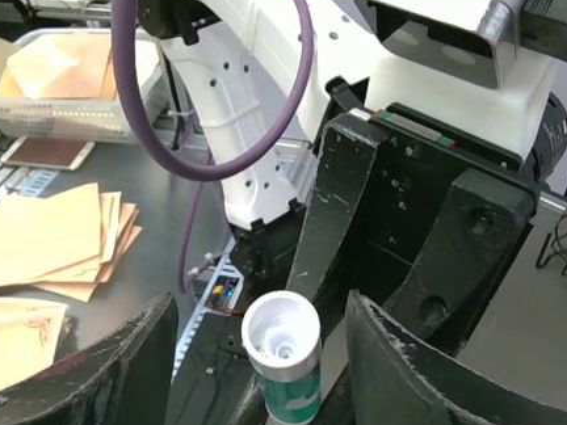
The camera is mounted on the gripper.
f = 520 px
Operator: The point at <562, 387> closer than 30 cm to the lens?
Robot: No.
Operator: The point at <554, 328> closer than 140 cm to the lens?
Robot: Yes.
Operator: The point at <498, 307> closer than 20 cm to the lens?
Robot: No.
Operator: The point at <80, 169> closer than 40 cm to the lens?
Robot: No.
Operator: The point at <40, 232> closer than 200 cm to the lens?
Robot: Yes.
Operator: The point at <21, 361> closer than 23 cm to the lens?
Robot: No.
